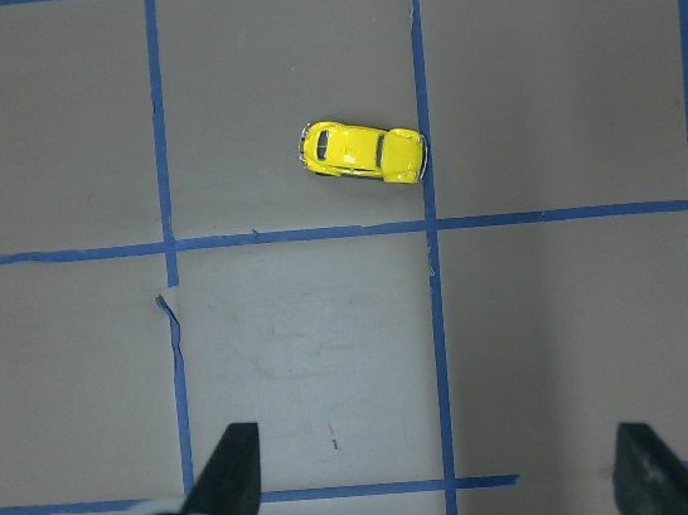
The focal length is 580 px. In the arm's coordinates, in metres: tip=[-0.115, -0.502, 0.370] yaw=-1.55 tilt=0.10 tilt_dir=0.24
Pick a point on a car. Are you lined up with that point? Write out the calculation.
Car: pixel (335, 149)
Going straight down, the gripper lands at: (410, 286)
Error right in the image ≈ -0.063 m
Error up in the image ≈ 0.122 m
Image right, in the arm's axes = (cos(yaw), sin(yaw)) = (cos(-1.55), sin(-1.55)) = (0.021, -1.000)
Image up, in the arm's axes = (-sin(yaw), cos(yaw)) = (1.000, 0.021)
Move = error right * image right + error up * image up = -0.063 * (0.021, -1.000) + 0.122 * (1.000, 0.021) = (0.121, 0.066) m
Target = tip + move = (-0.115, -0.502) + (0.121, 0.066) = (0.006, -0.436) m
Length of the move = sqrt(0.121^2 + 0.066^2) = 0.138 m
Lined up (within 0.02 m)? 0.138 >= 0.02, so no
